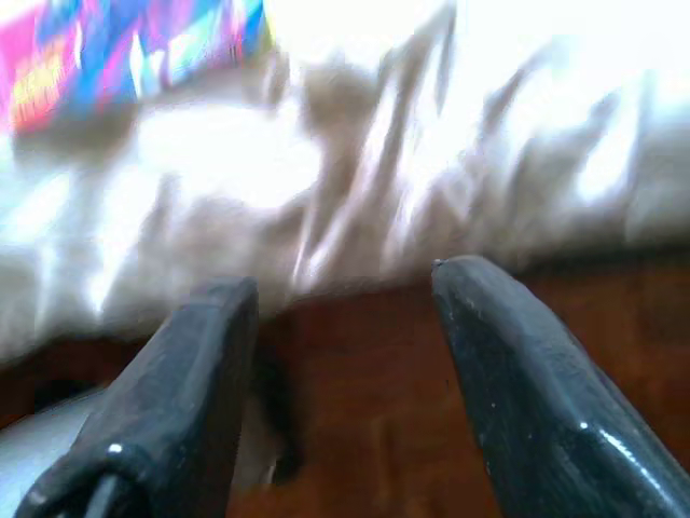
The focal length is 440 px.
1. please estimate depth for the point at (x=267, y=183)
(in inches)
8.5 in
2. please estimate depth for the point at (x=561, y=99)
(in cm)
21.1 cm
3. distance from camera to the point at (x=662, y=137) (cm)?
21.9 cm
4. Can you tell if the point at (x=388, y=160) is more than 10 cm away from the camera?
Yep
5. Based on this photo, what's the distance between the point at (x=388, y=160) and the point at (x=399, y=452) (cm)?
78.8 cm
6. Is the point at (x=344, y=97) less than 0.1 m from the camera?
Nope
